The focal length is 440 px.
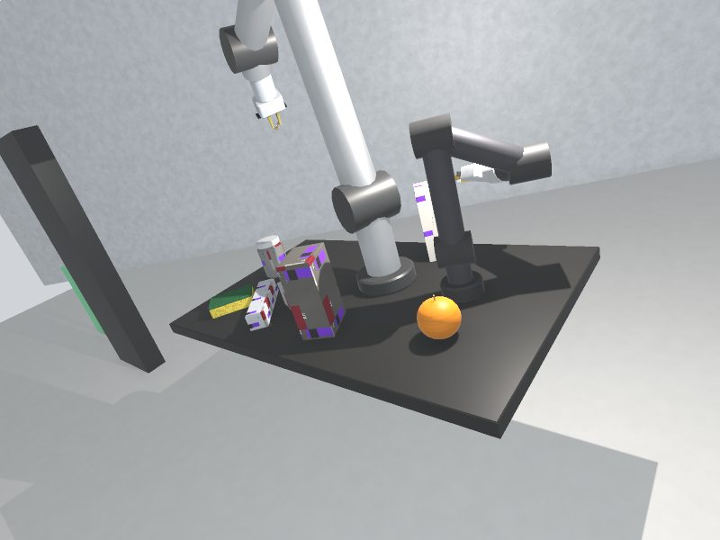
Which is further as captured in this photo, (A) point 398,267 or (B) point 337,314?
(A) point 398,267

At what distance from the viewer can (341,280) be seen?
110.4 cm

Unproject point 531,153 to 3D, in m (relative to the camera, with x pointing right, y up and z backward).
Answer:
(0.295, 0.201, -0.755)

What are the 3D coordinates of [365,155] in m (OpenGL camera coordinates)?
(0.012, 0.236, -0.901)

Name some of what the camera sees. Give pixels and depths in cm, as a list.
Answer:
- jar (270, 254): 120.4 cm
- box (311, 291): 82.5 cm
- sponge (230, 301): 109.3 cm

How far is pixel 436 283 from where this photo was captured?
0.95 meters

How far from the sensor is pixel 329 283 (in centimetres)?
88.0

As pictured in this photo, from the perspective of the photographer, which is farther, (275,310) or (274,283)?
(274,283)

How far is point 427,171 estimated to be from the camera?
0.78 m

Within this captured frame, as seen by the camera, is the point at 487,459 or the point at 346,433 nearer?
the point at 487,459

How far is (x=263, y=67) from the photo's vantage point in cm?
111.7

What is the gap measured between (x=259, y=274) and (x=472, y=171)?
2.301 ft

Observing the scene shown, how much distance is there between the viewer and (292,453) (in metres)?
1.61

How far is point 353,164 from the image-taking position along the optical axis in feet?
2.92

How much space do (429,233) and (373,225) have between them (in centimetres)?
16.7

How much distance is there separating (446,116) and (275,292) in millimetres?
613

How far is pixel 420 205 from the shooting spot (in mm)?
1001

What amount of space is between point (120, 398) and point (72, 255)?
78.2 cm
